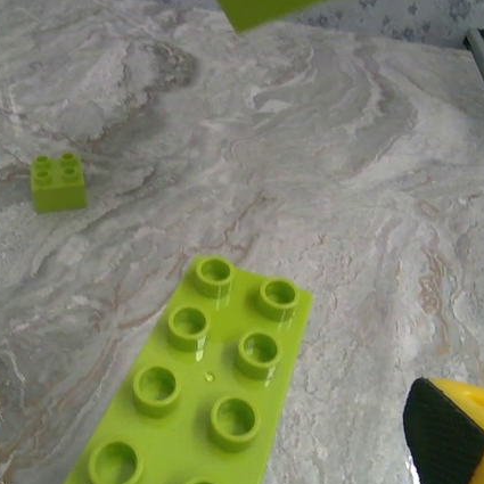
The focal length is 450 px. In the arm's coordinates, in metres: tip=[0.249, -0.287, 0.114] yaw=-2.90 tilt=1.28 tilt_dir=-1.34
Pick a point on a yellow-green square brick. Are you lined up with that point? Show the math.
Yellow-green square brick: at (56, 178)
Spot straight below the gripper: (196, 404)
Offset right in the image ≈ -0.084 m
Offset up in the image ≈ 0.182 m
Image right, in the arm's axes = (cos(yaw), sin(yaw)) = (cos(-2.90), sin(-2.90)) = (-0.971, -0.239)
Image up, in the arm's axes = (-sin(yaw), cos(yaw)) = (0.239, -0.971)
Move = offset right * image right + offset up * image up = -0.084 * (-0.971, -0.239) + 0.182 * (0.239, -0.971) = (0.125, -0.157) m
Target = tip + move = (0.249, -0.287) + (0.125, -0.157) = (0.374, -0.444) m
Length of the move = sqrt(0.125^2 + (-0.157)^2) = 0.201 m
Lined up (within 0.02 m)? 0.201 >= 0.02, so no
